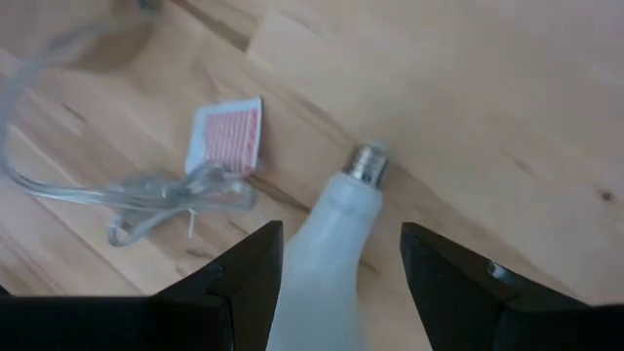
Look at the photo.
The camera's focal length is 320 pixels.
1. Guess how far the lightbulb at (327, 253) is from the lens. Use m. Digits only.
0.151
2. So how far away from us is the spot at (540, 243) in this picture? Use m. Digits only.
0.156
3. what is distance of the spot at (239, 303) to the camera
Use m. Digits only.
0.060
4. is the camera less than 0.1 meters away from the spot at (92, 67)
No.
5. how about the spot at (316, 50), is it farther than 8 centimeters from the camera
Yes.
